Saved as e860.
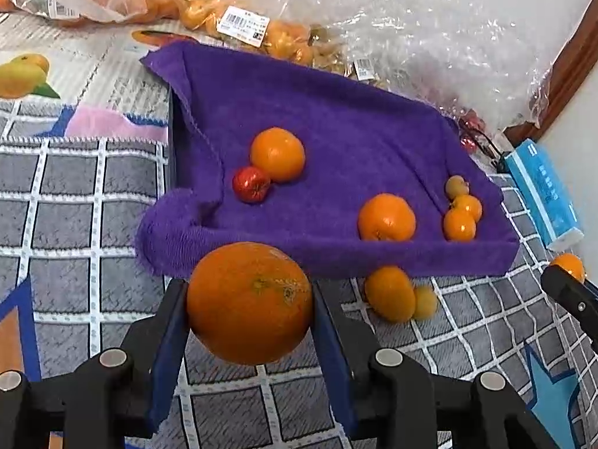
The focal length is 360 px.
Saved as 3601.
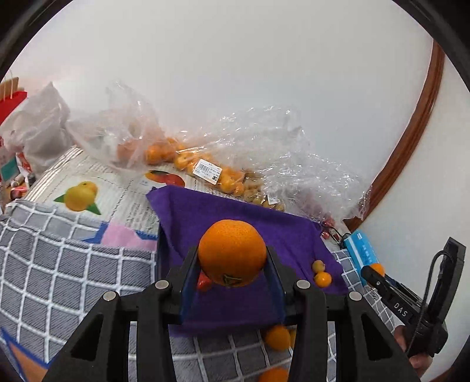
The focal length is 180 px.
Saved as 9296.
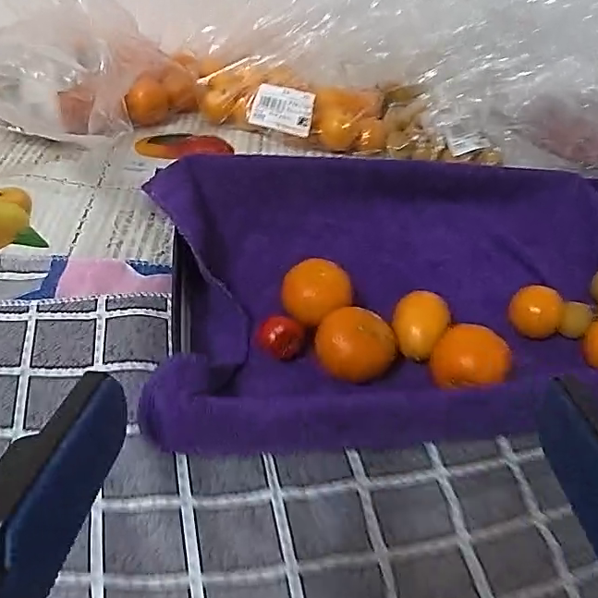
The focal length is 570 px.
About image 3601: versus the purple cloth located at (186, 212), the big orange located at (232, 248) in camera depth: closer
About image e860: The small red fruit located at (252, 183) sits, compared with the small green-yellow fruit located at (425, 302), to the left in the photo.
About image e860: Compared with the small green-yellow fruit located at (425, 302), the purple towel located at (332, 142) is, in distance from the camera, farther.
